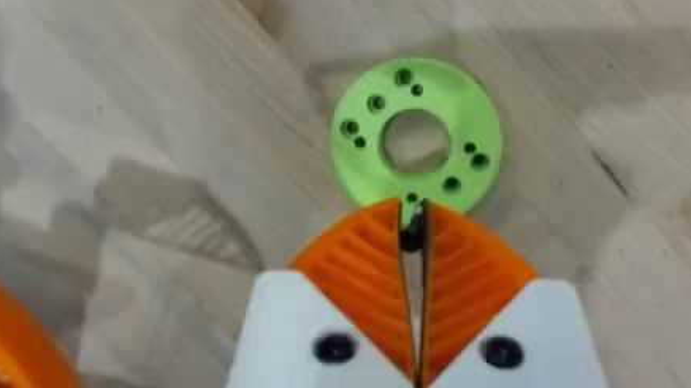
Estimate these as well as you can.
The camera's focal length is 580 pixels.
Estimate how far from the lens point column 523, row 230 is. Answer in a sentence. From where the picture was taken, point column 523, row 230 is about 12.4 inches away.
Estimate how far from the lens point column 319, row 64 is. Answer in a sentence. From where the picture was taken, point column 319, row 64 is about 12.4 inches away.
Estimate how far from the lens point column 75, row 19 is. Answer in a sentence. From where the picture was taken, point column 75, row 19 is about 13.1 inches away.
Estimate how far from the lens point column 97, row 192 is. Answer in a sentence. From where the picture was taken, point column 97, row 192 is about 13.9 inches away.
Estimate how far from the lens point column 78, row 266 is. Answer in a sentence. From where the picture was taken, point column 78, row 266 is about 14.4 inches away.
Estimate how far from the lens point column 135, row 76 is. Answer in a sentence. From where the picture was taken, point column 135, row 76 is about 13.1 inches away.
